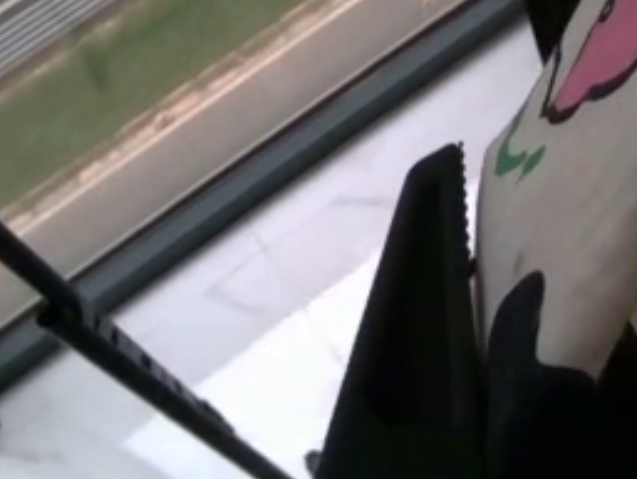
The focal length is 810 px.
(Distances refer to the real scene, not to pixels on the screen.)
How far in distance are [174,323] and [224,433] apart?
58.3cm

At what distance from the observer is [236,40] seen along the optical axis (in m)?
1.315

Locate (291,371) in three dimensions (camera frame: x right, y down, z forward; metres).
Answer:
(-0.034, 0.187, 1.188)

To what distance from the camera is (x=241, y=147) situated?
1.392m

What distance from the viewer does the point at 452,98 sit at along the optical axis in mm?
1345

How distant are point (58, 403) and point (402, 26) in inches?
32.72

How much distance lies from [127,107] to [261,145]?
0.230m

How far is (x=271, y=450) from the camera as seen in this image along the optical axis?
1.138m

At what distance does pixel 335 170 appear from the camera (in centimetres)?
134.8

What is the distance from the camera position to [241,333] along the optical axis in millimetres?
1246

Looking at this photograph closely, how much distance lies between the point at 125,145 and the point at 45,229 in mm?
181

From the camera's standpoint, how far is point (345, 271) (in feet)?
4.081

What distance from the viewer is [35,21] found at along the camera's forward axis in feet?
3.758

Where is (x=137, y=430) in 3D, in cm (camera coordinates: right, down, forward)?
(-25.2, 27.0, 120.2)

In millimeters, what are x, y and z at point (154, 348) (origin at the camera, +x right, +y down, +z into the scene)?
(-244, 165, 1281)

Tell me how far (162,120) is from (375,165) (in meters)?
0.350

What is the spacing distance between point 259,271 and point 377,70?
0.406m

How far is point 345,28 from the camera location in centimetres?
137.5
